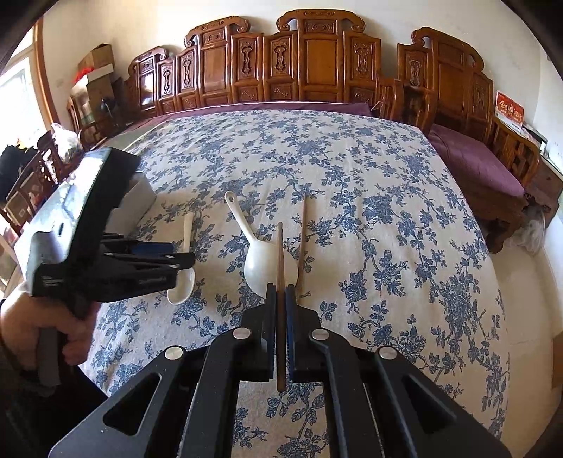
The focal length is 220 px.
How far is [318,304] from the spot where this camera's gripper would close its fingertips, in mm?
89

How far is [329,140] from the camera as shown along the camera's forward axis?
445 millimetres

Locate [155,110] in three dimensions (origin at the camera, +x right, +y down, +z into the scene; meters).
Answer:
(-1.045, -1.062, 1.365)

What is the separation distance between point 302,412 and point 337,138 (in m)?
0.501

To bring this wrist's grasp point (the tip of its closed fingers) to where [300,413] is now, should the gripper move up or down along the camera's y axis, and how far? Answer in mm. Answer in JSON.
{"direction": "down", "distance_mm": 110}

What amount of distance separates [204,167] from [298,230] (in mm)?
256

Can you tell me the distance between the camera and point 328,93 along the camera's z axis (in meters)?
1.044

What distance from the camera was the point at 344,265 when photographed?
0.233 metres

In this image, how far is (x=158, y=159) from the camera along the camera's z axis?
18.08 inches

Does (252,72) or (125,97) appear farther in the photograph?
(125,97)

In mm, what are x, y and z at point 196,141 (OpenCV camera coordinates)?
(-224, -256, 507)

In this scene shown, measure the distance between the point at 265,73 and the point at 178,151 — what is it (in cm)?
99.0

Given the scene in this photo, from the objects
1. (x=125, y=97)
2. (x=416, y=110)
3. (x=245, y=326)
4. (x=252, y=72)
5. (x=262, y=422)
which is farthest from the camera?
(x=125, y=97)

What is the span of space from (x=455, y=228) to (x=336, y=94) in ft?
3.703

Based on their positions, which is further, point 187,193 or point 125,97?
point 125,97

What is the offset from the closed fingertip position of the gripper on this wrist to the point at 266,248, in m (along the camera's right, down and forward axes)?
(-0.015, -0.026, 0.097)

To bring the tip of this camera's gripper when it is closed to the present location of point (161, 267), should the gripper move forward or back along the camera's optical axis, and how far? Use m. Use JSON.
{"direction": "forward", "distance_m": 0.023}

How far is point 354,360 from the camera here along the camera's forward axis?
6.3cm

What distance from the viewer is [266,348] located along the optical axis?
0.247 ft

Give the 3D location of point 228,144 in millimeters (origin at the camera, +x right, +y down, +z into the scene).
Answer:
(-120, -216, 464)

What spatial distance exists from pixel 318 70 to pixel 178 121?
85.1 centimetres

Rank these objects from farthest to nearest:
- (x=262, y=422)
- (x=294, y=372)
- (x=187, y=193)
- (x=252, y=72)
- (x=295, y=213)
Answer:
(x=252, y=72)
(x=187, y=193)
(x=295, y=213)
(x=262, y=422)
(x=294, y=372)

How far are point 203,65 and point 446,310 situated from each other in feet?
5.673

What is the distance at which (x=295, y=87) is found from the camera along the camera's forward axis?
3.511 ft

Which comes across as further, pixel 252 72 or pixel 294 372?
pixel 252 72

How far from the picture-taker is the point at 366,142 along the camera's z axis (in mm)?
439

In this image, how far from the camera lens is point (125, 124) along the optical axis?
4.574ft
